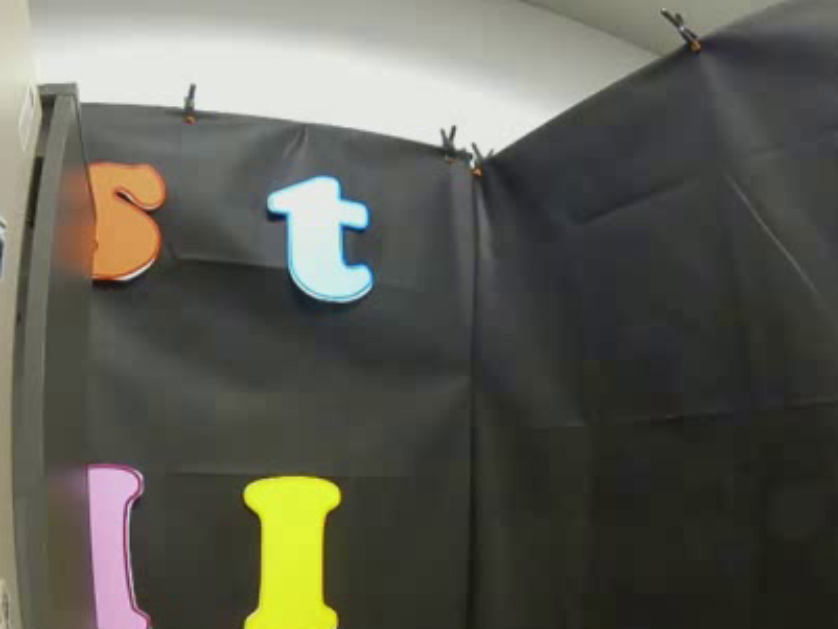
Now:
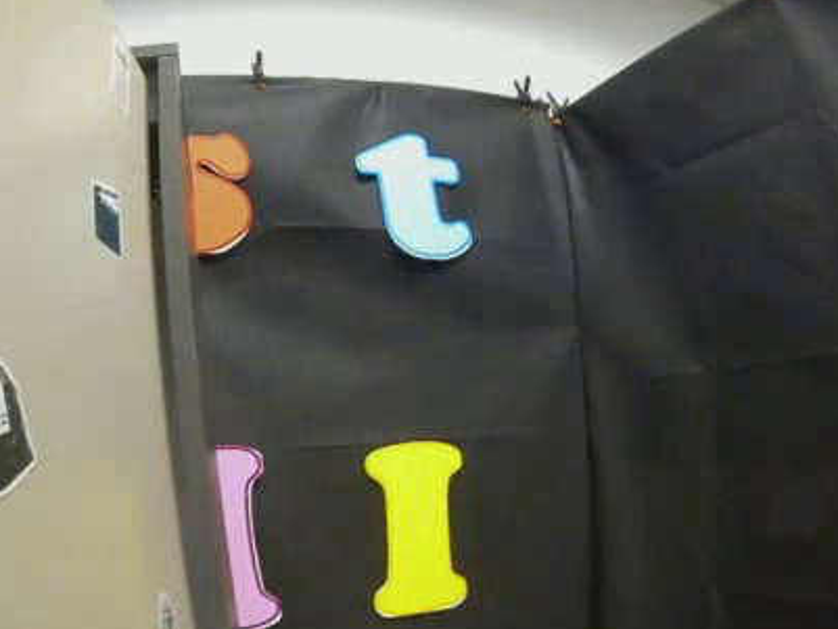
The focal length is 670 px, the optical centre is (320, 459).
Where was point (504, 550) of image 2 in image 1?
[378, 587]
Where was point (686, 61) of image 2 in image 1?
[605, 117]
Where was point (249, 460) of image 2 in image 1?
[129, 480]
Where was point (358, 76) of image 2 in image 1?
[285, 115]
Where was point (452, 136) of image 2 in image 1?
[367, 181]
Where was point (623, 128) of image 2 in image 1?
[537, 182]
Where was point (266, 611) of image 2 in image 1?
[135, 627]
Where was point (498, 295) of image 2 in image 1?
[393, 340]
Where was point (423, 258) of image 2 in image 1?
[321, 299]
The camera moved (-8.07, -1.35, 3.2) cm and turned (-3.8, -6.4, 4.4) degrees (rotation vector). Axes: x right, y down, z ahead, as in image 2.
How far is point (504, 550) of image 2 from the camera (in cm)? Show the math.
In image 1: (378, 587)
Lens distortion: too large to triangulate
Depth by eye ≈ 122.1 cm
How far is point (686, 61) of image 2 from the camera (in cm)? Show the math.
In image 1: (605, 117)
Lens distortion: too large to triangulate
Depth by eye ≈ 86.2 cm
